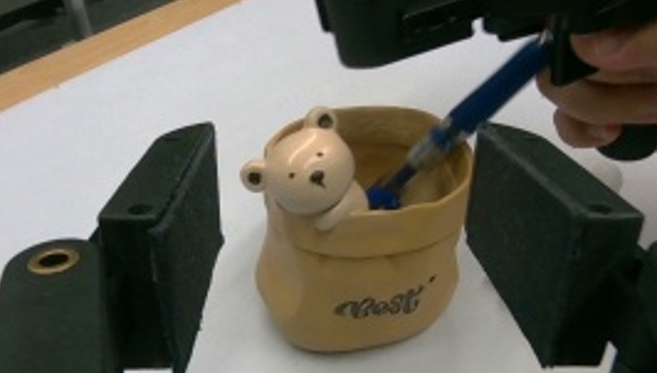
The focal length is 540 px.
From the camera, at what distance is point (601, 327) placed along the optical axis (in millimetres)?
84

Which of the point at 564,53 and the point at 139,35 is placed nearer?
the point at 564,53

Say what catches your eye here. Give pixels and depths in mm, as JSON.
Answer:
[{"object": "holder", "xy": [359, 233], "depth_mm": 181}, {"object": "blue pen", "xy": [458, 122], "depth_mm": 193}]

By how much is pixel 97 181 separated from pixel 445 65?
263mm

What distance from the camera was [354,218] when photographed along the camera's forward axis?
6.98 inches

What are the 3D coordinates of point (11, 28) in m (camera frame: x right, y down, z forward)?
(-1.228, -0.612, 2.020)

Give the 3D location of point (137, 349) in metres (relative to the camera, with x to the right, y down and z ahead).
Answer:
(-0.030, 0.026, 0.083)

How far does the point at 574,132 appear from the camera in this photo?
0.724 ft

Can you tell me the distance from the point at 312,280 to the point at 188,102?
0.229m

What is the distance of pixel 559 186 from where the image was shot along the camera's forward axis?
8.5cm

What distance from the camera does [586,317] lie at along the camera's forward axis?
0.084m

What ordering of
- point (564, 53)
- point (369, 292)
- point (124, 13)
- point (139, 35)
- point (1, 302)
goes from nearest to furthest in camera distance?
1. point (1, 302)
2. point (564, 53)
3. point (369, 292)
4. point (139, 35)
5. point (124, 13)

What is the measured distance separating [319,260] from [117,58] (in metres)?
0.369

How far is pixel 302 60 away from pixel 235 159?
133mm

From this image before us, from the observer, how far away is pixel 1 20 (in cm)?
194.0

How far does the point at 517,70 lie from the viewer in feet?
0.604

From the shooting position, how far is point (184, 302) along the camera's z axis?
3.38 inches

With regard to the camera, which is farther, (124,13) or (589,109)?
(124,13)
